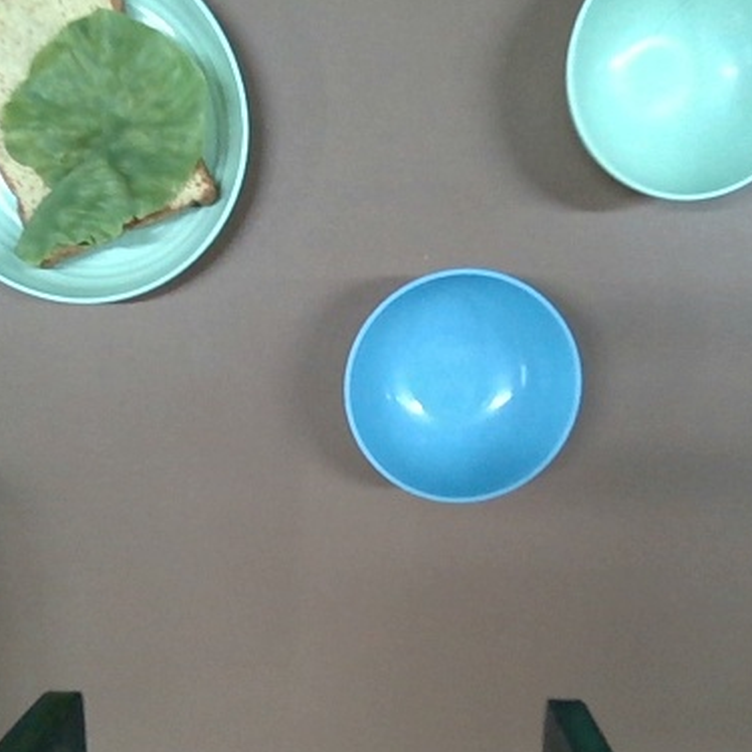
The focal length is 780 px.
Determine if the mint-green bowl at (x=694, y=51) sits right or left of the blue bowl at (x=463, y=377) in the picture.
right
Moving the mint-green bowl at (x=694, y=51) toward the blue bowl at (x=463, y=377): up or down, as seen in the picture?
down
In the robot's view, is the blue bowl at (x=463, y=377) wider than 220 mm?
no
